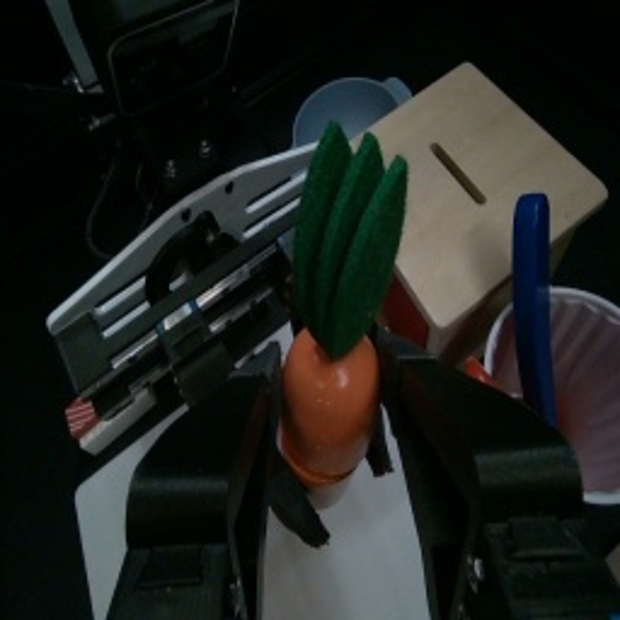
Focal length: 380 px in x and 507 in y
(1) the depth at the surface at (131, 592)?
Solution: It's 6.5 cm away.
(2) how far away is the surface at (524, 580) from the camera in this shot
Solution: Maybe 6.5 cm.
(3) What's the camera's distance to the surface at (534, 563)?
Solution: Its depth is about 6.7 cm.
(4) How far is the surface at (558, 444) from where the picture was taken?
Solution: Around 7.4 cm.
